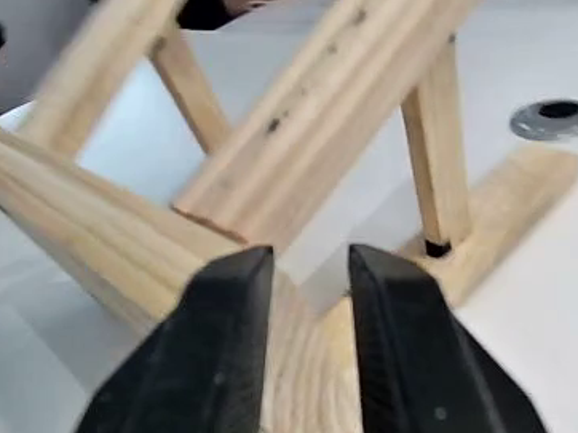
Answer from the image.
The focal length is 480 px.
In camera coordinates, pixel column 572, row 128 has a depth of 34.4 cm.
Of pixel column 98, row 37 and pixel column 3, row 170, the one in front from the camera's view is pixel column 3, row 170.
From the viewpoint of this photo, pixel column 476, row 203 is 27.8 cm away.
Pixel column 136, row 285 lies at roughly 12.1 cm from the camera.
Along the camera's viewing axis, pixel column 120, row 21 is 26.4 cm out.
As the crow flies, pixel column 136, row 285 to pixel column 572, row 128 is 33.5 cm.
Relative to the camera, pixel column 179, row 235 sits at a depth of 13.0 cm.
